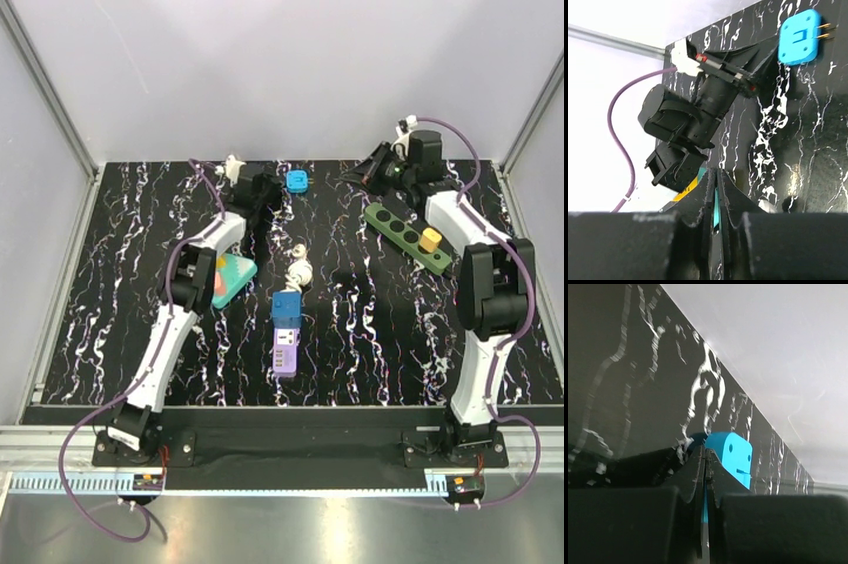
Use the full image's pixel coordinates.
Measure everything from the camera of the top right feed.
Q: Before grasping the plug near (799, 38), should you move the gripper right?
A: yes
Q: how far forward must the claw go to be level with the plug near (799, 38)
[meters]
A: 0.227
